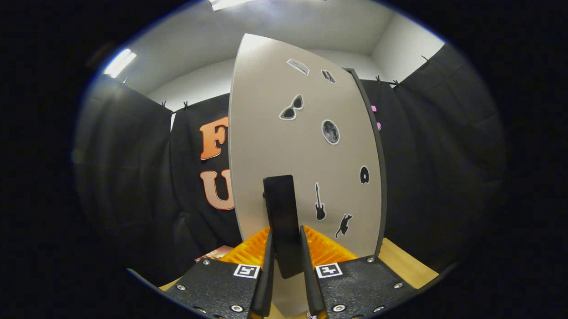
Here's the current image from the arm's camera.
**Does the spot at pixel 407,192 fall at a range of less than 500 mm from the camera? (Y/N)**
N.

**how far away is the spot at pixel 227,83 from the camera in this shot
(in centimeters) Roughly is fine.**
116 cm.

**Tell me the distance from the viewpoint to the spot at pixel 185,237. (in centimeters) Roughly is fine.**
72 cm.

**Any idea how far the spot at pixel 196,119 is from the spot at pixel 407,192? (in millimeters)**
1665 mm.

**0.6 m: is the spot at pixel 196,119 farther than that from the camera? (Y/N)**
Y.

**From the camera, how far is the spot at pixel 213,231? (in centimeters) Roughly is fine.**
82 cm.

